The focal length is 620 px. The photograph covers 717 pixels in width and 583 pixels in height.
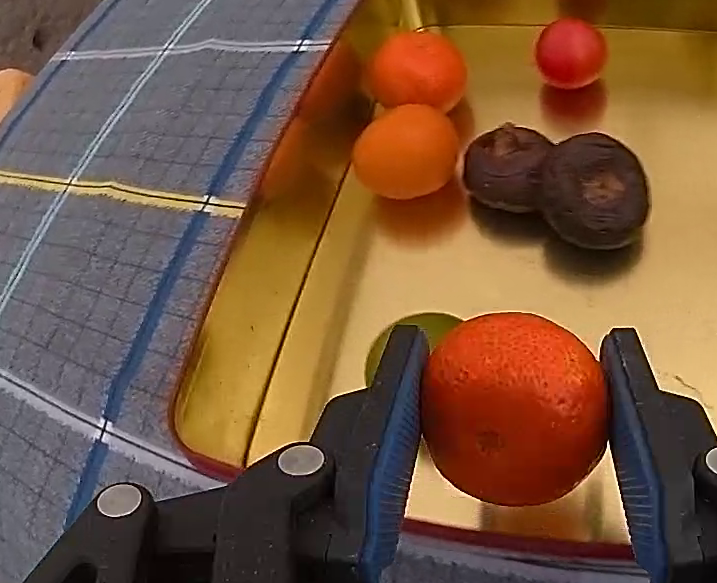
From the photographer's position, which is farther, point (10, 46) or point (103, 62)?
point (10, 46)

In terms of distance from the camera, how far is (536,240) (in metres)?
0.212

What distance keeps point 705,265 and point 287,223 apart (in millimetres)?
146

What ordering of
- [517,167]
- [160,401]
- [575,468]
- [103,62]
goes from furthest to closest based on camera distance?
[103,62] > [160,401] > [517,167] > [575,468]

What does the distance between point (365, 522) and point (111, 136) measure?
30.8 centimetres

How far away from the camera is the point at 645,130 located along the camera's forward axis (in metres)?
0.222

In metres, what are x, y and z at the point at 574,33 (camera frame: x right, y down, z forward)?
(0.086, -0.105, 0.223)

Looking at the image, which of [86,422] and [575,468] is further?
[86,422]

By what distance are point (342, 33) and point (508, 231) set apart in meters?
0.102

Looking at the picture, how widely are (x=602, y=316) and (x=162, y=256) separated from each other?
0.183 metres

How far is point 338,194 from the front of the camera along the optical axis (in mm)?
246

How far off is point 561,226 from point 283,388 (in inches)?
4.27

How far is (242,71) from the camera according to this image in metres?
0.319

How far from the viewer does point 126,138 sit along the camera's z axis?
0.318 metres

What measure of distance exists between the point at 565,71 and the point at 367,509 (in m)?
0.208

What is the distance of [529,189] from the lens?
0.201 m

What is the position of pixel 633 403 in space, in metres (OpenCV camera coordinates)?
(0.041, 0.018, 0.086)

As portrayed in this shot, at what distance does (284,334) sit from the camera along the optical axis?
218 millimetres

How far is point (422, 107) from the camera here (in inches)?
8.65

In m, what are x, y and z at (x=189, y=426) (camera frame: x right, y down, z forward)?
(-0.048, 0.038, 0.166)

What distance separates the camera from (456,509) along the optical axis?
175 millimetres

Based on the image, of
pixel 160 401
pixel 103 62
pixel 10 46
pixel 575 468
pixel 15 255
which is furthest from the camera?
pixel 10 46

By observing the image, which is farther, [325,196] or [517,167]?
[325,196]
